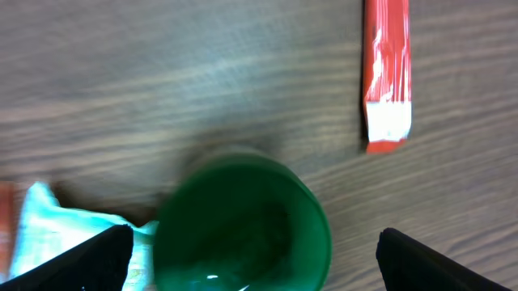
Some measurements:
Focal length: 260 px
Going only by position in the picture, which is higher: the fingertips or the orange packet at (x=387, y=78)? The orange packet at (x=387, y=78)
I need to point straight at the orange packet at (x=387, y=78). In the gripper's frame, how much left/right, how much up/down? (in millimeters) Right by 83 mm, up by 40 mm
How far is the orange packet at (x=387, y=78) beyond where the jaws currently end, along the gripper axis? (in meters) 0.099 m
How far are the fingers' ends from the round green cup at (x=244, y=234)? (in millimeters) 9 mm
